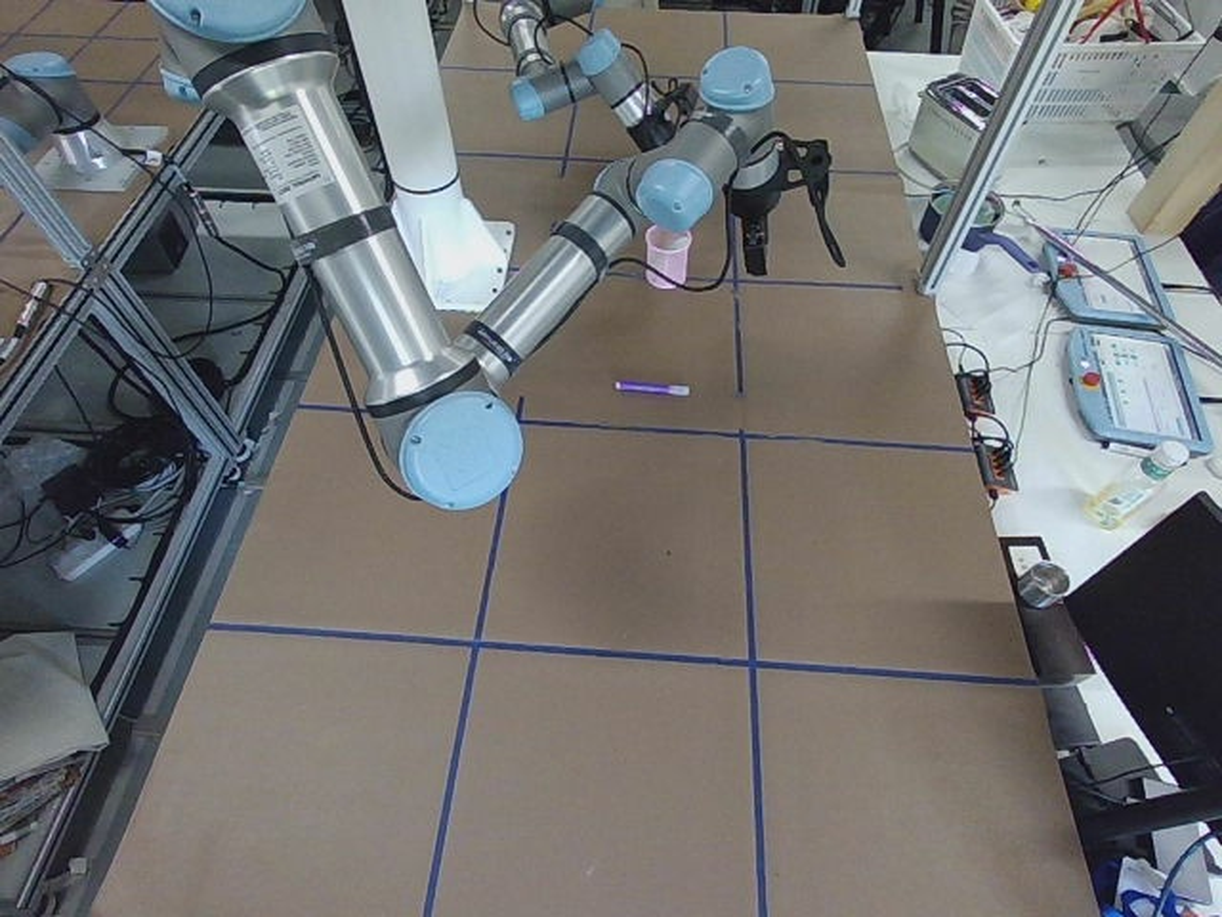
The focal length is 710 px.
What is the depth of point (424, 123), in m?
1.180
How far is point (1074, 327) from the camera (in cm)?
151.4
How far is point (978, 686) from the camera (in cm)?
98.8
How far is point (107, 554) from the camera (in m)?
1.882
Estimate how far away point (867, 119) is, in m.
1.823
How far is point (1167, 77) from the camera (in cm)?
187.3
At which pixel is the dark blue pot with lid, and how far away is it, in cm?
(982, 234), 162.9 cm
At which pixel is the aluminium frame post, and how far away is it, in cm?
(1001, 142), 115.5 cm
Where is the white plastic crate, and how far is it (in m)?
(1114, 58), 1.845 m
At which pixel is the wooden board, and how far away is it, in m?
(1190, 169), 1.589 m
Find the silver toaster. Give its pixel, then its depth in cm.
(953, 111), 174.0 cm
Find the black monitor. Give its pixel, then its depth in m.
(1152, 618), 0.857 m
